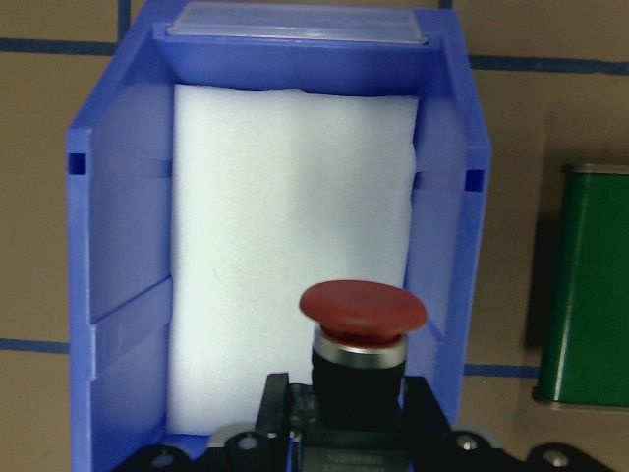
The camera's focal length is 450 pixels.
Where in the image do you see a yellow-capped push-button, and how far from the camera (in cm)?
The camera can't see the yellow-capped push-button from here.
